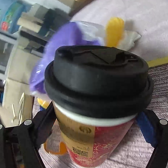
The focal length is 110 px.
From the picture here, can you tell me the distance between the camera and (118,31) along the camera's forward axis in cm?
17.0

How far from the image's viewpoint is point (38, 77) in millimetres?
176

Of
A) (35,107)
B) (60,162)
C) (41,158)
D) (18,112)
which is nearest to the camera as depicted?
(60,162)

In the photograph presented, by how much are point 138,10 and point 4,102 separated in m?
1.234

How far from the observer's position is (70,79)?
2.56 inches

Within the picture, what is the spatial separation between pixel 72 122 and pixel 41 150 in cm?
53.3

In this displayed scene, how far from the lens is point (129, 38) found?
0.584ft

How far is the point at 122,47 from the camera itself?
17.8 cm

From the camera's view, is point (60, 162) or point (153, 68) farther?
point (60, 162)

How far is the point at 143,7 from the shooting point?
17.3cm

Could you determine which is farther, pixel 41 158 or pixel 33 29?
pixel 33 29

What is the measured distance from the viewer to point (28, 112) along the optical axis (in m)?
0.706

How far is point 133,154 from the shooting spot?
144mm

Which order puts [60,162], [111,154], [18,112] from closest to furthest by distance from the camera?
1. [111,154]
2. [60,162]
3. [18,112]

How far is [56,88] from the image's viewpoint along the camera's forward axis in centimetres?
6.7

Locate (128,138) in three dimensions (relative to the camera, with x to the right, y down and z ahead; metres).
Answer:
(0.070, 0.092, 0.160)

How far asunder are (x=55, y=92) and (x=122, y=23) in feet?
0.560

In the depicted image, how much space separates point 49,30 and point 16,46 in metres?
0.498

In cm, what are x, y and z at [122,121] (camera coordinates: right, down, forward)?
(2.6, 2.7, 7.1)

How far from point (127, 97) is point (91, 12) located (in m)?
0.386

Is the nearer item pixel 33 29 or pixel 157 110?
pixel 157 110

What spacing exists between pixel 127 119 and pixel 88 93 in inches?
1.38

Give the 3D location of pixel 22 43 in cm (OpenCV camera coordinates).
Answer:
(-52.8, -32.0, 78.9)
